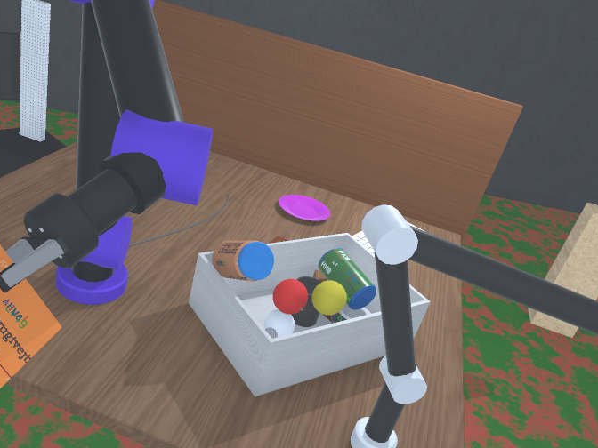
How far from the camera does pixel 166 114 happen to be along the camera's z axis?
0.699 meters

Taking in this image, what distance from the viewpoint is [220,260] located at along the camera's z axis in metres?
1.040

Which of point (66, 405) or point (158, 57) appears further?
point (66, 405)

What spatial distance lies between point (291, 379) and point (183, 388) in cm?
18.7

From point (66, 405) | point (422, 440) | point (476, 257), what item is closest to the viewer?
point (476, 257)

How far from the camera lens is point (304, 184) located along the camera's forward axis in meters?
1.779

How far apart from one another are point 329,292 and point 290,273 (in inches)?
8.04

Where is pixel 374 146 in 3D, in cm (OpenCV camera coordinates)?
(22.1, -23.0, 168.9)

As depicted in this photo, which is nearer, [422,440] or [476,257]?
[476,257]

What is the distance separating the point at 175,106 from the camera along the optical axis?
71.8cm

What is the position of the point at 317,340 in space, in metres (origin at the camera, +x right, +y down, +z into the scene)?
(0.031, 0.197, 0.966)

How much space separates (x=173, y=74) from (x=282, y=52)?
1.188 ft

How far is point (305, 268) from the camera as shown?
1262mm

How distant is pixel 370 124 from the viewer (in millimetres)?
1665

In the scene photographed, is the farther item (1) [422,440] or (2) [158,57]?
(1) [422,440]

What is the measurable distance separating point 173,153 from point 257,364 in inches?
16.47

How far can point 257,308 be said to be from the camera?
45.61 inches

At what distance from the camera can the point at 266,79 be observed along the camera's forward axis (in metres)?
1.685

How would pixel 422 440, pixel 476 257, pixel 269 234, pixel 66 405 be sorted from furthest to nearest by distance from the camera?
pixel 269 234 > pixel 422 440 > pixel 66 405 > pixel 476 257

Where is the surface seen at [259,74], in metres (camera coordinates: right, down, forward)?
(-0.118, -0.446, 1.683)

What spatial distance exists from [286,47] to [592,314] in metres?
1.172

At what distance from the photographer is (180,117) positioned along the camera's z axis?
71.7 cm

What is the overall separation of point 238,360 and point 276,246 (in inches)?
10.77
